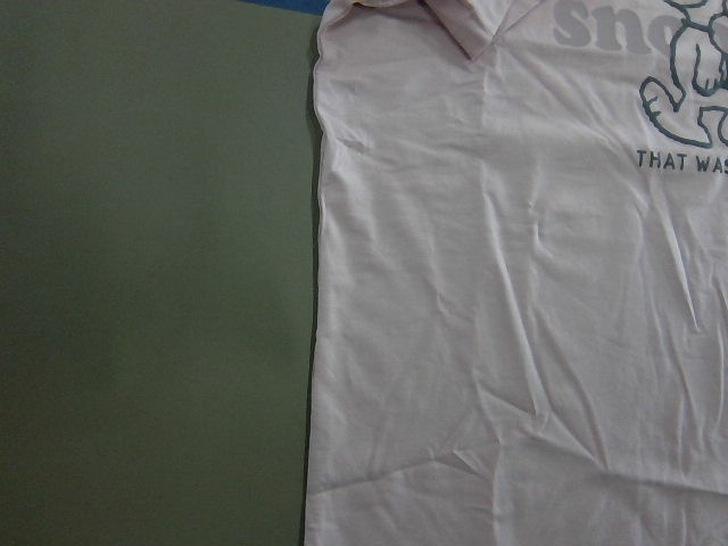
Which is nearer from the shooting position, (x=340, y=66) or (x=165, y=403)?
(x=165, y=403)

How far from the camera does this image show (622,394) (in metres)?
0.31

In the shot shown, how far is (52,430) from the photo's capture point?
25.9cm

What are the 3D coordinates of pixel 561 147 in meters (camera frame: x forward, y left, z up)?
(0.324, -0.121, 0.079)

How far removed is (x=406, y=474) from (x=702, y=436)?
7.19 inches

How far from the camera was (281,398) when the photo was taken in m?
0.28

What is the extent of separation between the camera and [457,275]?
0.997ft

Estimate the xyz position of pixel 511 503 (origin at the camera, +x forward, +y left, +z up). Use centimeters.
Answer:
(29.0, -8.1, -12.5)

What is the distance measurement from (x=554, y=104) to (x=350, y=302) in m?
0.18

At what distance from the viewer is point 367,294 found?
294 mm

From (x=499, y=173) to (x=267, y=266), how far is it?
14.7 cm

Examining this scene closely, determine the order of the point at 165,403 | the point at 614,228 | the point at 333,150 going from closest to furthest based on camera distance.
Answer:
the point at 165,403, the point at 333,150, the point at 614,228

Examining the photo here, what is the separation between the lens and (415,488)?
28.3 centimetres

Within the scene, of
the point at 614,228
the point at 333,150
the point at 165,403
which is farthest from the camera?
the point at 614,228

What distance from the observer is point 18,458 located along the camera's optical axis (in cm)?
25.5

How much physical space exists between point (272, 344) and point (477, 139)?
0.17 m

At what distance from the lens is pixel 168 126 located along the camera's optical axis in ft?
0.94

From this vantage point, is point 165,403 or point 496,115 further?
point 496,115

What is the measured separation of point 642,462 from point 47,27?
0.41 m

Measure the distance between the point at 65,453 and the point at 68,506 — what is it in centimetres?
2.6

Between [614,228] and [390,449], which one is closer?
[390,449]

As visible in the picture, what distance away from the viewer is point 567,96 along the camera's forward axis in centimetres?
32.9

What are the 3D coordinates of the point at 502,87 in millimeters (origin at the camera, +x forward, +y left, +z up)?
(323, -84, 115)
